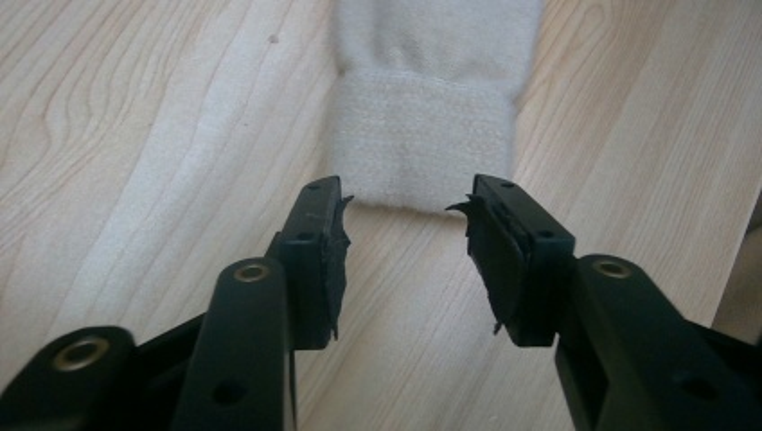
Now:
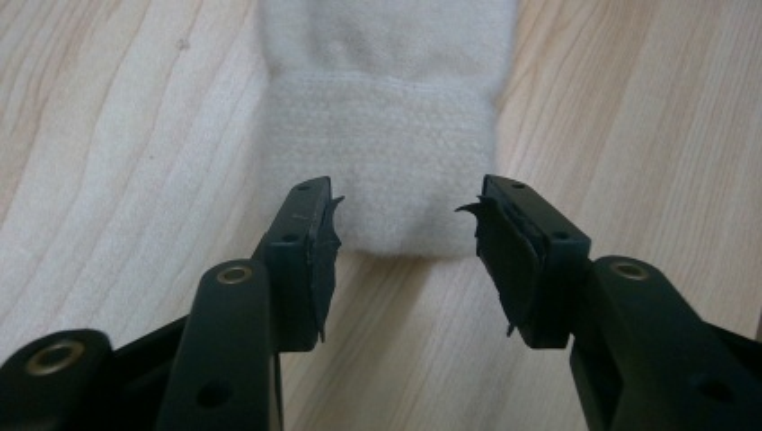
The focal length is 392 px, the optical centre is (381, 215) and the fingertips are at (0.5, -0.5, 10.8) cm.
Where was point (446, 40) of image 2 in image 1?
[480, 51]
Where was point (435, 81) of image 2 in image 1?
[470, 82]
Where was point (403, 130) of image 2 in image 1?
[443, 118]
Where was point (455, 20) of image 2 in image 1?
[488, 36]
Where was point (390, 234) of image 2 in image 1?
[430, 195]
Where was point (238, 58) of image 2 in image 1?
[315, 52]
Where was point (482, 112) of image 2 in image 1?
[505, 108]
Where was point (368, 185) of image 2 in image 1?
[415, 157]
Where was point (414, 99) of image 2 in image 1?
[452, 95]
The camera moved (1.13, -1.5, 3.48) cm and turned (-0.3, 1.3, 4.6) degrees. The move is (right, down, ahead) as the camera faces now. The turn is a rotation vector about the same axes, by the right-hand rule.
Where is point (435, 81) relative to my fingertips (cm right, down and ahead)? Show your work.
In image 1: (470, 82)
Lens distortion: small
Without the rotation = (470, 82) rotated by (0.3, -1.3, -4.6) degrees = (450, 74)
Disparity in x = 450 − 435 = 15 px
Pixels from centre = 450 − 381 = 69 px
Depth = (focal length × move right − pixels from centre × move ahead) ÷ disparity = (392 × 1.13 − 69 × 3.48) ÷ 15 = (442.96 − 240.12) ÷ 15 = 202.84 ÷ 15 = 13.5 cm
Right of the camera = (x − centre x) × depth ÷ focal length = (435 − 381) × 13.5 ÷ 392 = 1.9 cm
Down from the camera = (y − centre y) × depth ÷ focal length = (81 − 215) × 13.5 ÷ 392 = -4.6 cm
From the fingertips = (right, down, depth) − fingertips = (1.9, -4.6, 13.5) − (0.5, -0.5, 10.8) = (1.4, -4.1, 2.7) cm
Between the fingers? no
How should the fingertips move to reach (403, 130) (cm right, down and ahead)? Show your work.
In image 1: (443, 118)
Lens distortion: small
Without the rotation = (443, 118) rotated by (0.3, -1.3, -4.6) degrees = (426, 112)
Disparity in x = 426 − 403 = 23 px
Pixels from centre = 426 − 381 = 45 px
Depth = (focal length × move right − pixels from centre × move ahead) ÷ disparity = (392 × 1.13 − 45 × 3.48) ÷ 23 = (442.96 − 156.6) ÷ 23 = 286.36 ÷ 23 = 12.5 cm
Right of the camera = (x − centre x) × depth ÷ focal length = (403 − 381) × 12.5 ÷ 392 = 0.7 cm
Down from the camera = (y − centre y) × depth ÷ focal length = (130 − 215) × 12.5 ÷ 392 = -2.7 cm
From the fingertips = (right, down, depth) − fingertips = (0.7, -2.7, 12.5) − (0.5, -0.5, 10.8) = (0.2, -2.2, 1.7) cm
Between the fingers? no
